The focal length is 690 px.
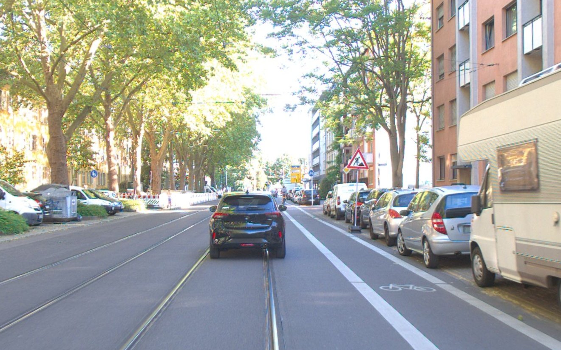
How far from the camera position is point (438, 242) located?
13.7 m

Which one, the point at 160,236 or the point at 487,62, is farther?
the point at 487,62

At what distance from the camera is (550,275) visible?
31.5ft

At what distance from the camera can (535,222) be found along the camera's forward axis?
889cm

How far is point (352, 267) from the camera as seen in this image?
13.5 metres

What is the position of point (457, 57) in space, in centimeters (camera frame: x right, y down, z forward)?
(943, -594, 3662)

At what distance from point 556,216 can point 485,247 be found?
288 centimetres

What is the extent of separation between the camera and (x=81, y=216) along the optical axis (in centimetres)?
3487

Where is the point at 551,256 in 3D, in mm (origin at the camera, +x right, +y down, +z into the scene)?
(3336, 951, 8432)

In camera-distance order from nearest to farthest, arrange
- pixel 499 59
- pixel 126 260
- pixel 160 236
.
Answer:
1. pixel 126 260
2. pixel 160 236
3. pixel 499 59

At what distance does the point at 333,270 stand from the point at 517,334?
5.71 m

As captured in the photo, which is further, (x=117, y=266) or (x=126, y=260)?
(x=126, y=260)

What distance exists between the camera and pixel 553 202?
8.31 meters

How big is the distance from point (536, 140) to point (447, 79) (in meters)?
32.2

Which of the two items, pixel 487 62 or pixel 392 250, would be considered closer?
pixel 392 250

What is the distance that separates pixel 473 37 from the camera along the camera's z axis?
3412 cm

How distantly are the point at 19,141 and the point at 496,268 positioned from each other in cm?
5853

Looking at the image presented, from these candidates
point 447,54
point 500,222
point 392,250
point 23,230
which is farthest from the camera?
point 447,54

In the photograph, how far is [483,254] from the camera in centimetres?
1132

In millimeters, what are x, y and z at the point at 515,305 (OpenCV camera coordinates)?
(3218, 1709, 9384)

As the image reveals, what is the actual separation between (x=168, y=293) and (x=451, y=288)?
14.5 ft

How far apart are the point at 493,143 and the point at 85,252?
428 inches

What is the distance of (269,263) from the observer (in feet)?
47.4
